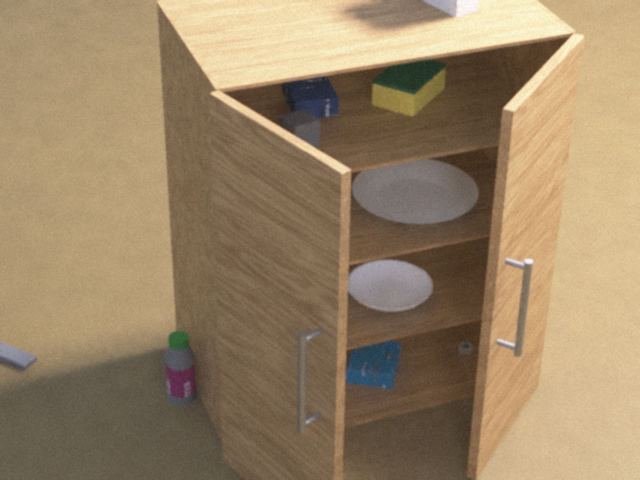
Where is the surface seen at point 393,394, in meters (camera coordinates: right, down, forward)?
(0.111, 0.234, 2.059)

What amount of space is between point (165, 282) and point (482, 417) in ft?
2.253

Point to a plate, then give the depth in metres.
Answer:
[416,191], 1.984 metres

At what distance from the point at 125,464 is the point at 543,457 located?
59.9cm

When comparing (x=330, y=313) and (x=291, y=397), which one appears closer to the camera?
(x=330, y=313)

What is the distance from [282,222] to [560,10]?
1.860 metres

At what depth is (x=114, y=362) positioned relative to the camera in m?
2.123

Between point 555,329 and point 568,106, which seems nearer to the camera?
point 568,106

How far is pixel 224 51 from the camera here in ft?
5.604

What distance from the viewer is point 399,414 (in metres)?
2.028

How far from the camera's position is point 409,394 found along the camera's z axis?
2.059 meters

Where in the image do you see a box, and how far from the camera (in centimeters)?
(312, 96), 186.2 centimeters

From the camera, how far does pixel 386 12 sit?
1813 mm

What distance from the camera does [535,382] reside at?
2.062m

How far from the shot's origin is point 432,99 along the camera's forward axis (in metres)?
1.920

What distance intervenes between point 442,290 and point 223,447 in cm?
40.4

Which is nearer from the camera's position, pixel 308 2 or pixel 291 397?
pixel 291 397

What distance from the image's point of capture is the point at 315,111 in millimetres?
1862

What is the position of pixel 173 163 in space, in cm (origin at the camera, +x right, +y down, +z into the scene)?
(-20.8, -10.9, 192.7)
